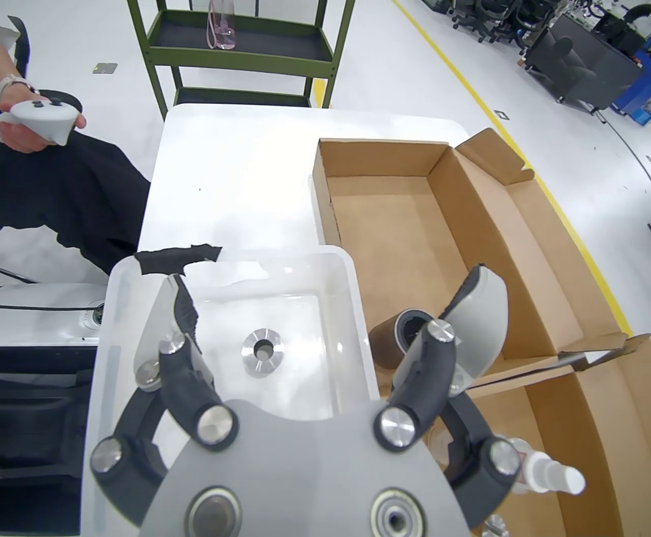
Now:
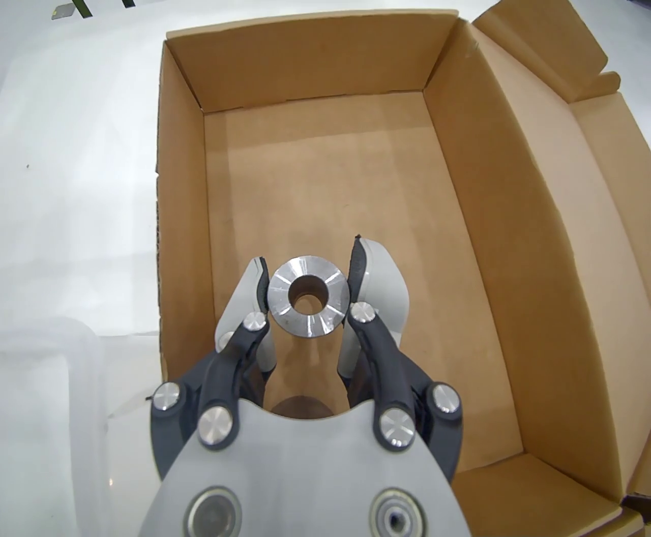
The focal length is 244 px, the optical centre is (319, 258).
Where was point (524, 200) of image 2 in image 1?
[483, 228]
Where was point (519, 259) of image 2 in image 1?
[484, 256]
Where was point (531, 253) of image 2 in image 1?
[490, 252]
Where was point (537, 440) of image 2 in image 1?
[509, 350]
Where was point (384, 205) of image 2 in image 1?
[414, 232]
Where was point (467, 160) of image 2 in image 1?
[454, 212]
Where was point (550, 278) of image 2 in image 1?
[499, 261]
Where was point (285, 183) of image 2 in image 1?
[362, 217]
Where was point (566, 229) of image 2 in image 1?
[503, 238]
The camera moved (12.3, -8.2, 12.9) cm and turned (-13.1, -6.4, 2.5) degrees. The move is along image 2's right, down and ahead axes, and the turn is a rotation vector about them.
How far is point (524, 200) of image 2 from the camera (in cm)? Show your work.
In image 1: (483, 228)
Lens distortion: too large to triangulate
Depth by eye ≈ 14.1 cm
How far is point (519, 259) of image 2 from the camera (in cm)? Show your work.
In image 1: (484, 256)
Lens distortion: too large to triangulate
Depth by eye ≈ 14.8 cm
